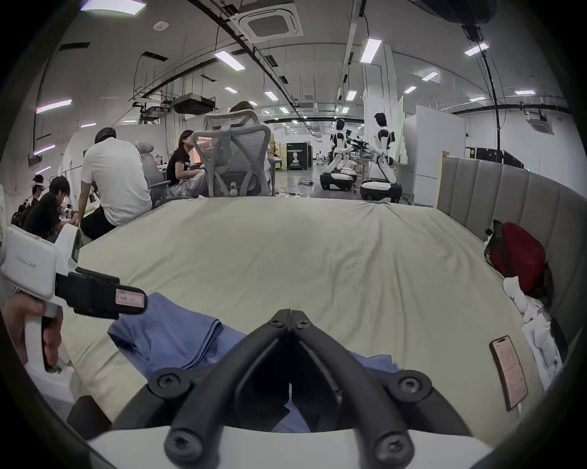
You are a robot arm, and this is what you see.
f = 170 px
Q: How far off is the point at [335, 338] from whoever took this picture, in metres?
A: 0.24 metres
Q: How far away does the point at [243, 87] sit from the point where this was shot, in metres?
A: 5.33 metres
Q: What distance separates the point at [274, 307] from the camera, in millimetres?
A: 298 millimetres
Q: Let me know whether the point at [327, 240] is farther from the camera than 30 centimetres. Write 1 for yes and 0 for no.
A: 1
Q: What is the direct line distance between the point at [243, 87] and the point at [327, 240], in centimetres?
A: 810 centimetres
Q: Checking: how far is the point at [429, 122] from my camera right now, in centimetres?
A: 184 centimetres
